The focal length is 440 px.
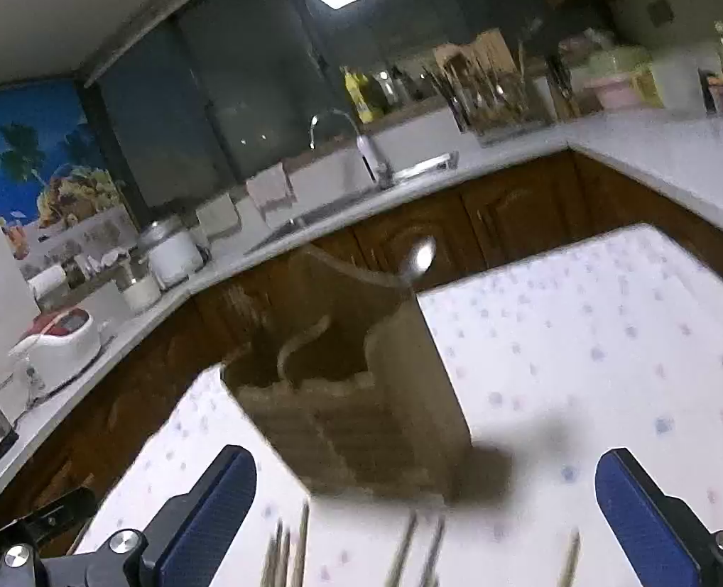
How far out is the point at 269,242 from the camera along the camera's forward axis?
5.245 ft

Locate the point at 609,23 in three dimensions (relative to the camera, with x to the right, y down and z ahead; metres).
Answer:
(1.013, -1.216, 1.412)

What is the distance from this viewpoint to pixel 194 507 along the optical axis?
8.2 centimetres

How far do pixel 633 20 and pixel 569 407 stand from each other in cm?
175.4

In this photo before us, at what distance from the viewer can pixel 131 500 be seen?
459 millimetres

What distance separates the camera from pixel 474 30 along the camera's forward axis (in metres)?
1.596

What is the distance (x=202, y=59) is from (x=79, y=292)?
4.226 ft

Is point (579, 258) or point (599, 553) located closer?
point (599, 553)

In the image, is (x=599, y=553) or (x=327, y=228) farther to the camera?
(x=327, y=228)

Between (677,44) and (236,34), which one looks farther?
(236,34)

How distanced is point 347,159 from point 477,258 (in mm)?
805

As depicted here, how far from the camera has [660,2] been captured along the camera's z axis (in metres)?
0.974

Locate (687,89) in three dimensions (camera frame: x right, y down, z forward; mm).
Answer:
(738, -508, 735)

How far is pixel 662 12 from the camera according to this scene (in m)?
0.996

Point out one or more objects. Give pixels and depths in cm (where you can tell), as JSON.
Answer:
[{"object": "metal spoon", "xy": [419, 259]}, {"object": "wooden utensil holder", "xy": [357, 408], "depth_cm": 25.7}]

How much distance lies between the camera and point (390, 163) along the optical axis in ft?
5.795

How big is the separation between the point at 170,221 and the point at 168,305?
0.537 metres

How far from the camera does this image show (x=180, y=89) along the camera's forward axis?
203.2 cm
